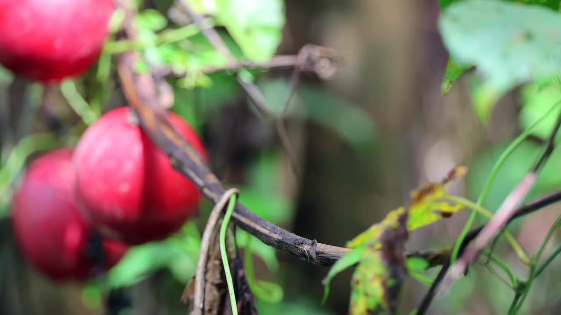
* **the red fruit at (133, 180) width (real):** 0.06m
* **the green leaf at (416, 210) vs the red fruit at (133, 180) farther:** the red fruit
